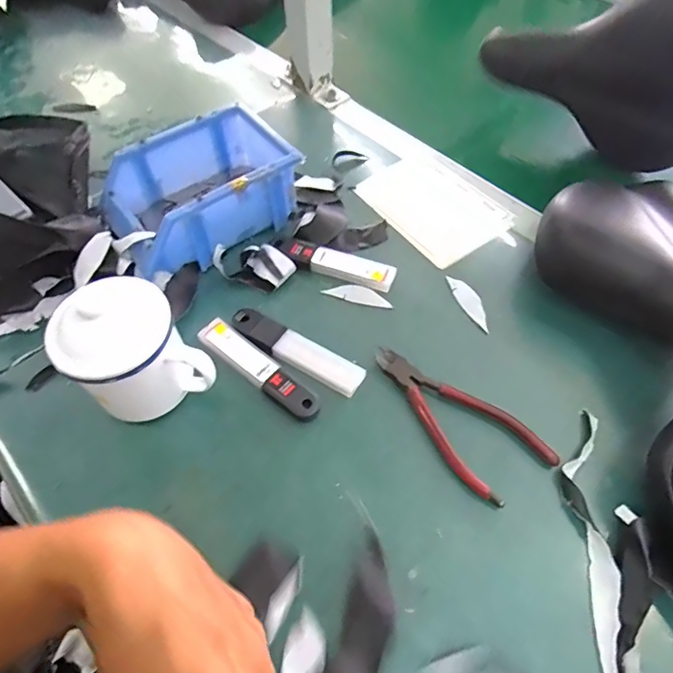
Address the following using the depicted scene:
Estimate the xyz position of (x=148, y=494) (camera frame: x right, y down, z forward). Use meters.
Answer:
(-0.143, 0.120, 0.374)

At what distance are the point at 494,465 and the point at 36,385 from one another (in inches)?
15.17

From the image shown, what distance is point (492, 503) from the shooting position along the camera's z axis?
35.6 cm

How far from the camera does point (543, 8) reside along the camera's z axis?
36.71 inches

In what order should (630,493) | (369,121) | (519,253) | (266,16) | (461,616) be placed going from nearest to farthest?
(461,616), (630,493), (519,253), (369,121), (266,16)

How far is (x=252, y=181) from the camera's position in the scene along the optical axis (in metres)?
0.453

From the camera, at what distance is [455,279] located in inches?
18.70

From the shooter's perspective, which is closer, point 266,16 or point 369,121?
point 369,121

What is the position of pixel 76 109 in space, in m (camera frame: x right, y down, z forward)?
(-0.360, -0.314, 0.680)

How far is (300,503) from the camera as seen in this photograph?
356 millimetres

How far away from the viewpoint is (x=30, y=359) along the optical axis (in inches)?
16.59

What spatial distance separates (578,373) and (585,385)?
0.012 metres

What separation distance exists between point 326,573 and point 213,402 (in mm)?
160

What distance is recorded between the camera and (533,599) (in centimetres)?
32.3

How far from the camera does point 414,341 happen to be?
0.437 m

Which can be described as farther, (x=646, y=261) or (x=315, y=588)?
(x=646, y=261)

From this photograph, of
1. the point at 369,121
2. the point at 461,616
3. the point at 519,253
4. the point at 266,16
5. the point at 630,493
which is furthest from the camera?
the point at 266,16

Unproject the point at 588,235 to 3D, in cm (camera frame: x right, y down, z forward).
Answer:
(21.4, -8.6, 41.7)

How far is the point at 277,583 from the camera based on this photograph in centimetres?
32.8

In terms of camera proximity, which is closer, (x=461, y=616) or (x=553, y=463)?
(x=461, y=616)

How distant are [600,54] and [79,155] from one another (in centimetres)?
52.7

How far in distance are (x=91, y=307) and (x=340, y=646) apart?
27.3 cm

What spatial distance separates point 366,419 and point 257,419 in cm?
8.7
